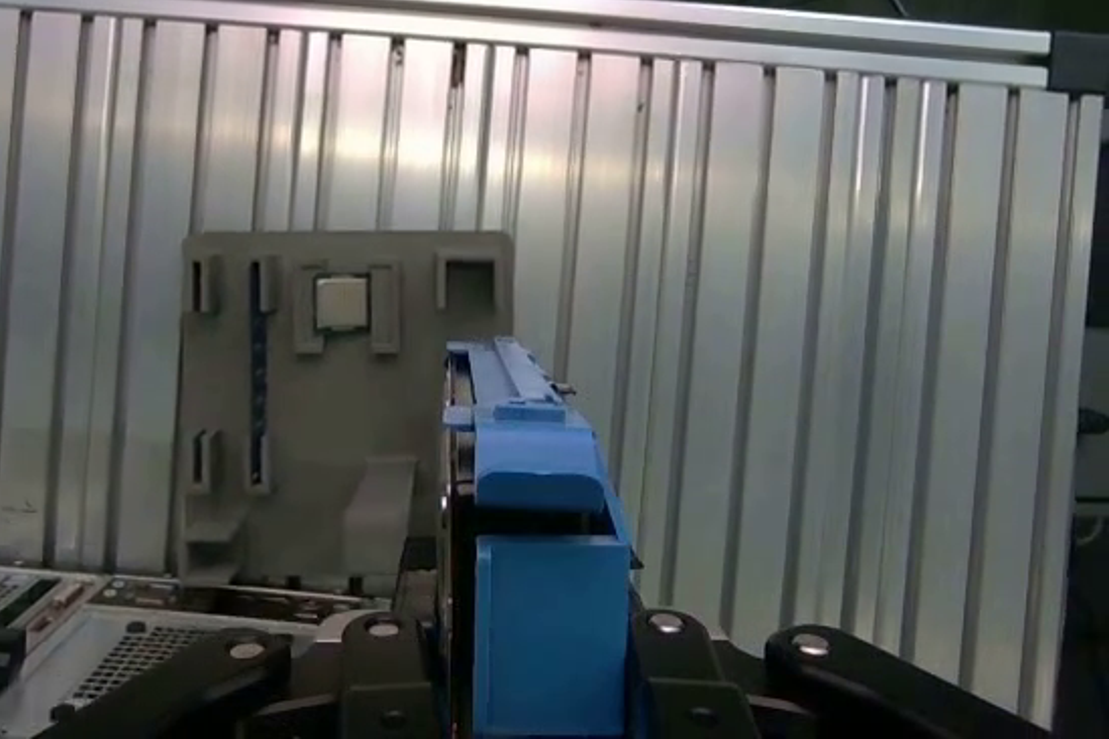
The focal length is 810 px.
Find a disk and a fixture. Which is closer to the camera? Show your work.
Disk: at (524, 517), depth ~ 11.8 cm
Fixture: at (342, 376), depth ~ 50.4 cm
Comparison: 11.8 < 50.4
Answer: disk
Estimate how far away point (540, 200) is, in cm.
51.4
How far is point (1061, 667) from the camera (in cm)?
52.4
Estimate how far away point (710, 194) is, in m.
0.515
